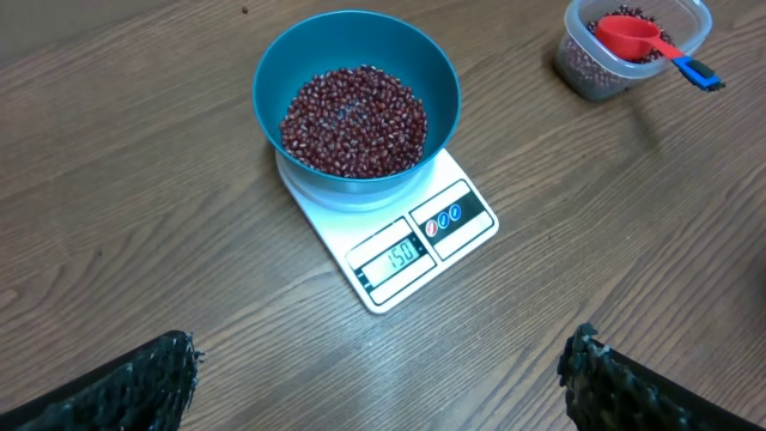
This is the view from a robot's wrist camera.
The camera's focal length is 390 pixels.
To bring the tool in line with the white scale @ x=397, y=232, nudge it right.
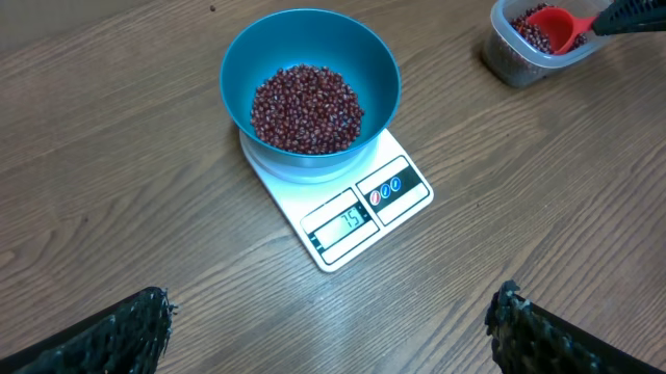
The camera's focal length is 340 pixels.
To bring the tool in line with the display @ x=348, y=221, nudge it right.
